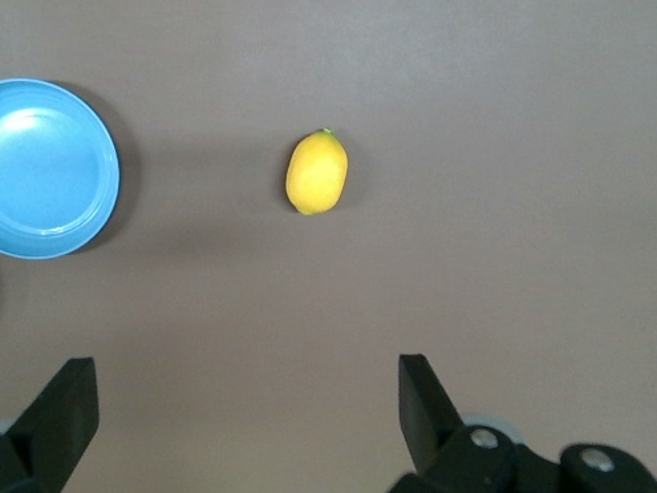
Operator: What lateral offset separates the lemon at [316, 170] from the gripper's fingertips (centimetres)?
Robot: Right: 4.6 centimeters.
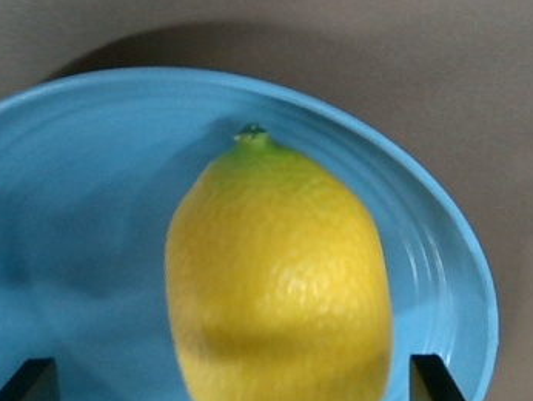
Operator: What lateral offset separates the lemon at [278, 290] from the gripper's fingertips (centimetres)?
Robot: Right: 1.1 centimeters.
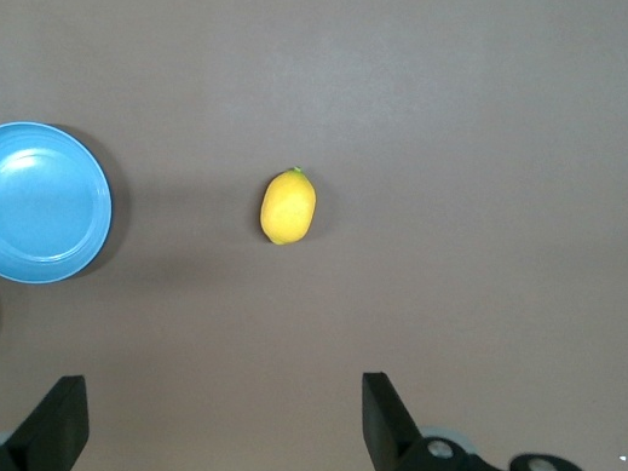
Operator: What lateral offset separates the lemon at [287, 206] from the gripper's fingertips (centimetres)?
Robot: Right: 4.7 centimeters.
